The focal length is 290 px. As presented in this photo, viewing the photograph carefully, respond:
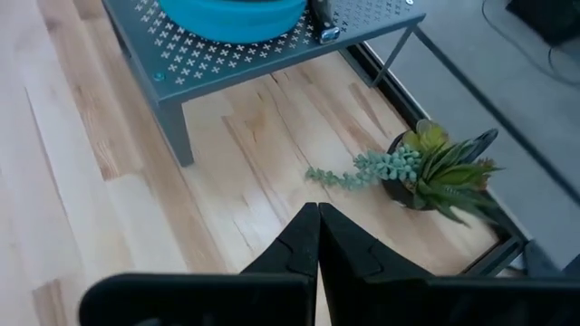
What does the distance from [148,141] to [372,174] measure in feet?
0.91

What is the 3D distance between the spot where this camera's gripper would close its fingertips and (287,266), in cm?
5.0

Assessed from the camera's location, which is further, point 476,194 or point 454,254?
point 454,254

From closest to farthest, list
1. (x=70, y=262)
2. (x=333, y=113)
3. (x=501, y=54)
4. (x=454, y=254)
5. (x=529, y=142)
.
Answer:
(x=70, y=262) < (x=454, y=254) < (x=333, y=113) < (x=529, y=142) < (x=501, y=54)

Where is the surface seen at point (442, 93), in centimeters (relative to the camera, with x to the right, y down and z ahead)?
(91.5, -42.5, 176.7)

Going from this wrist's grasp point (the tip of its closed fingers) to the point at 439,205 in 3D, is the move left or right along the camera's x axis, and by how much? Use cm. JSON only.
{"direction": "right", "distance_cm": 14.5}

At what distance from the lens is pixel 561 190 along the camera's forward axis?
157.9 centimetres

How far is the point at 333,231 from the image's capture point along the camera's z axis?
0.263 feet

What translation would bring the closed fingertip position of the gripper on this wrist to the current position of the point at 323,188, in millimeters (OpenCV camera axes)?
(30, 13, 269)

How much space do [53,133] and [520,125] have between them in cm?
218.6

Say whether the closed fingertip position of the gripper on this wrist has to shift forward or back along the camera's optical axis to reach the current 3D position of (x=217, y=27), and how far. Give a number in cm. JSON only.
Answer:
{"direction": "forward", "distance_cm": 12.9}

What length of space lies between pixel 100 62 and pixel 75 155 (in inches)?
5.66

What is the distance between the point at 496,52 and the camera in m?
2.04

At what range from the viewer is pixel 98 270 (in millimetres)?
294

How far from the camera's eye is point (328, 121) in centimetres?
42.6

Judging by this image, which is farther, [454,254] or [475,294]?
[454,254]

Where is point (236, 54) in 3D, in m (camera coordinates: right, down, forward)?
(-0.050, -0.101, 0.270)

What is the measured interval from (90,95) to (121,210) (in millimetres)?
167

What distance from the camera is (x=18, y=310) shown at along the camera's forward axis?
10.58 inches

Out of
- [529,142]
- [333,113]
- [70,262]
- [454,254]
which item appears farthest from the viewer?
[529,142]

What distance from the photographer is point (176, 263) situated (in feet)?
1.02

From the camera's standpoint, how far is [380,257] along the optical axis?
6.5 cm

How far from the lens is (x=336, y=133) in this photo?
420mm

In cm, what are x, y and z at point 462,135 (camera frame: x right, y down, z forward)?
(96.1, -16.1, 164.0)

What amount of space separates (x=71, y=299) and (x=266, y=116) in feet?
0.97

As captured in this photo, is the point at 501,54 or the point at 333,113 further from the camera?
the point at 501,54
